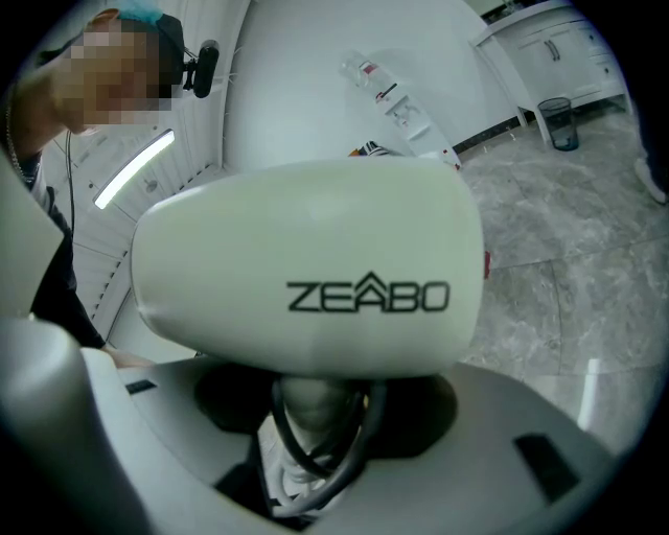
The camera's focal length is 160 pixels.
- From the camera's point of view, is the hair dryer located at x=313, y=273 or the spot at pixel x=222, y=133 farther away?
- The spot at pixel x=222, y=133.
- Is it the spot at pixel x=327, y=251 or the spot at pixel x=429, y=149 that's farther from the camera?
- The spot at pixel x=429, y=149.
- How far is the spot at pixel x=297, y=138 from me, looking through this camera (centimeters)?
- Around 171.4cm.
